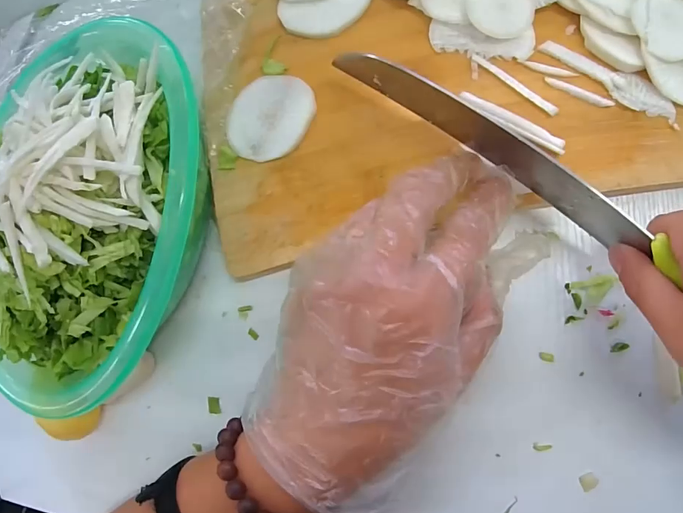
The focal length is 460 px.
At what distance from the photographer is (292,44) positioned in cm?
25.1

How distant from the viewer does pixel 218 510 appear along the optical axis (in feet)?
0.64

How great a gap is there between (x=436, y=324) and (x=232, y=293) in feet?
0.47

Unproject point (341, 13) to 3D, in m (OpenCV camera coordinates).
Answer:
(-0.006, -0.145, 0.242)

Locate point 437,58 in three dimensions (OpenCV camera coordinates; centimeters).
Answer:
(4.6, -10.8, 22.5)

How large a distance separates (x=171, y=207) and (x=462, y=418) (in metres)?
0.18

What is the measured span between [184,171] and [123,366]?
0.09 metres

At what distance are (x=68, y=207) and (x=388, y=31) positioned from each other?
0.19m

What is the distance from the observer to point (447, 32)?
22.3 cm

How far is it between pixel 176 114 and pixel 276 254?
0.301 ft

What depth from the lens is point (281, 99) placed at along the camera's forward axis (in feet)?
0.81

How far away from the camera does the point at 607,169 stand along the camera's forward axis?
0.20 m

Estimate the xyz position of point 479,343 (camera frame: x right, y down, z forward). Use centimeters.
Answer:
(5.9, 3.7, 18.7)

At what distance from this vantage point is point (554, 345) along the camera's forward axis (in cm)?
21.4

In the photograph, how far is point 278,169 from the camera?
246mm

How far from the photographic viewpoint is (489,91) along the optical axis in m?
0.22

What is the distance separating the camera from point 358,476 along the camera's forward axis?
16.6 centimetres

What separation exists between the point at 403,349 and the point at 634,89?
18.4 centimetres
